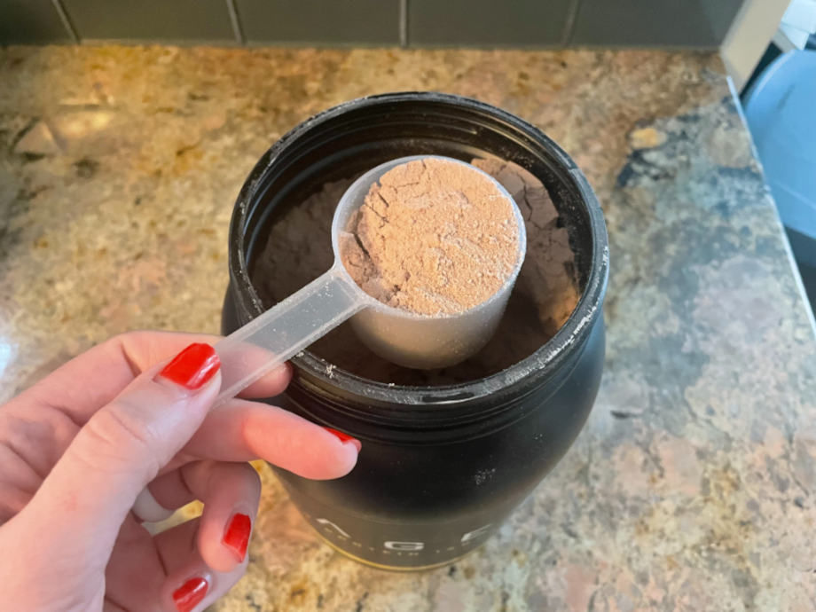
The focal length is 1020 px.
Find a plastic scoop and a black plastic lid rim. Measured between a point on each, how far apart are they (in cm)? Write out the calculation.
Plastic scoop: pixel (364, 309), depth ~ 31.1 cm
Black plastic lid rim: pixel (436, 392), depth ~ 27.8 cm
Difference across the image ~ 3.1 cm
Depth difference = 31.1 - 27.8 = 3.3 cm
Straight-line distance = sqrt(difference across the image**2 + depth difference**2) = sqrt(3.1**2 + 3.3**2) = 4.5 cm
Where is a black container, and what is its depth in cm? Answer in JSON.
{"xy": [428, 429], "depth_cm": 28.9}
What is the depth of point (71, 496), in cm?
26.8
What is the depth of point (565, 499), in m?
0.406
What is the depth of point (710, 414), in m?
0.425
